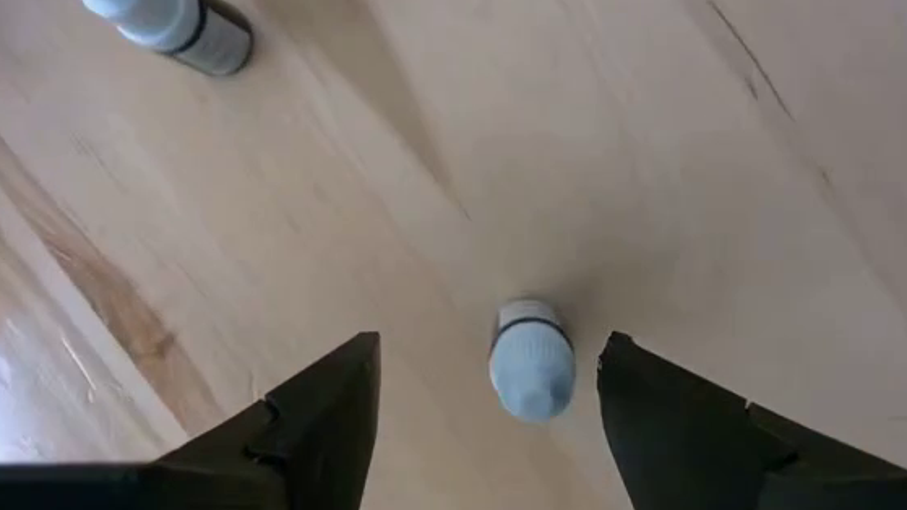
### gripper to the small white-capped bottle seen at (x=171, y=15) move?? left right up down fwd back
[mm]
Left 70 mm, up 69 mm, forward 27 mm.

